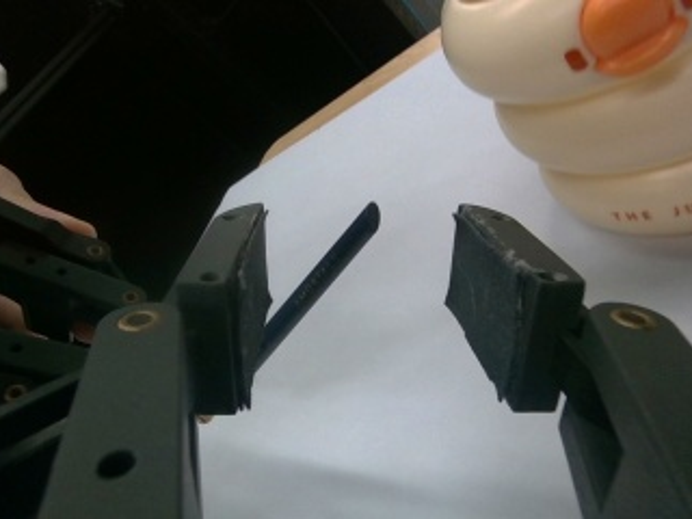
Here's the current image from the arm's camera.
What distance separates the pot near (656, 130) from the camera?
A. 12.3 cm B. 7.6 cm
Answer:
A. 12.3 cm
how far away is the surface at (286, 264) from the camera in this shot
A. 21.2 cm B. 37.4 cm C. 116.6 cm D. 66.0 cm
Answer:
B. 37.4 cm
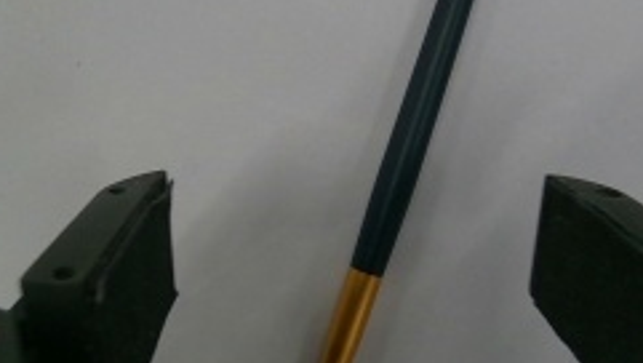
What distance separates the gold ferrule near (342, 334) from the camera?
A. 13.0 cm B. 6.5 cm
Answer:
A. 13.0 cm
how far away is the surface at (460, 270) from the camera in this shot
A. 6.1 cm B. 13.2 cm C. 8.9 cm
Answer:
B. 13.2 cm
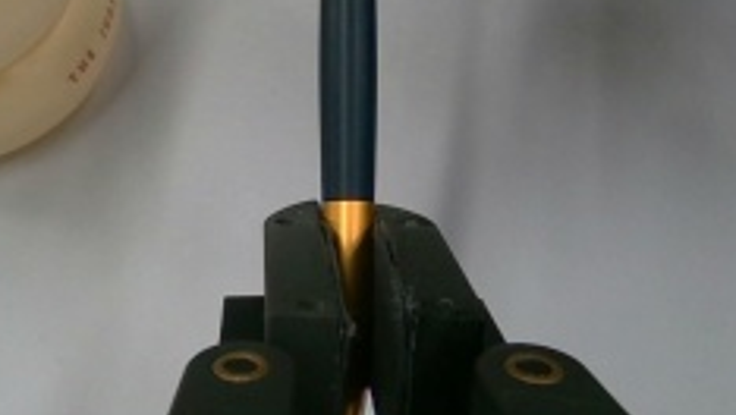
What distance separates the pen near (344, 29) from the camera?
A. 5.1 cm B. 2.5 cm C. 10.5 cm
Answer:
C. 10.5 cm
how far away is the surface at (221, 158) from the camera in this shot
A. 12.6 cm B. 33.1 cm C. 7.8 cm D. 20.4 cm
Answer:
D. 20.4 cm
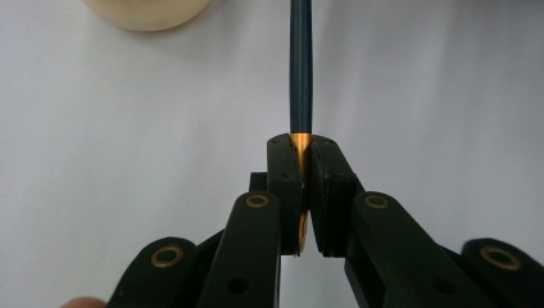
What distance separates the surface at (504, 168) from the camera?
A. 49.3 cm B. 83.3 cm C. 17.3 cm D. 29.2 cm
Answer:
C. 17.3 cm
how far away is the pencil near (299, 71) from the camera in this shot
A. 19.7 cm B. 10.5 cm C. 5.6 cm
Answer:
B. 10.5 cm
